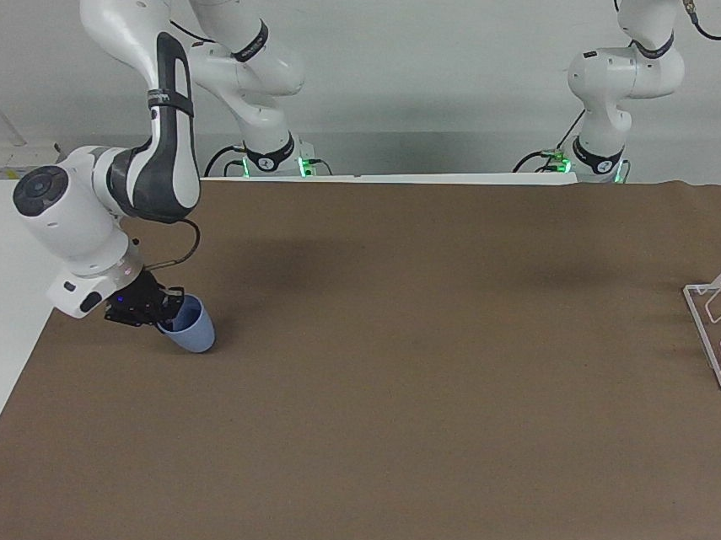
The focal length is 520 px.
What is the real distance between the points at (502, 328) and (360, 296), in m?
0.291
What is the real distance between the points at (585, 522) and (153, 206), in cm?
78.1
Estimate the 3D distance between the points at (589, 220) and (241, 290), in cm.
76.9
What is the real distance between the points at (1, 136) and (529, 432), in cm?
205.2
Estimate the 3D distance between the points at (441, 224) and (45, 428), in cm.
83.0
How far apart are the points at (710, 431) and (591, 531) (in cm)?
28.6
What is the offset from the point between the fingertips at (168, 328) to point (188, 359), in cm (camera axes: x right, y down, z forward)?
1.9, 6.1, 3.6
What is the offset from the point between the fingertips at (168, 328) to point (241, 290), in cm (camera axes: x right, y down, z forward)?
8.5, -6.6, 12.8
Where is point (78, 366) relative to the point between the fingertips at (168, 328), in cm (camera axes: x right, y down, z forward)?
-17.4, 7.3, 2.2
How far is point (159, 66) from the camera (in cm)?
69.4
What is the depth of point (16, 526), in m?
0.788
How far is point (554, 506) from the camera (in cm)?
82.4
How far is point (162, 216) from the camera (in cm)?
70.5
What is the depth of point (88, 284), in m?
0.716
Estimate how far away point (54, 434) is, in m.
0.877
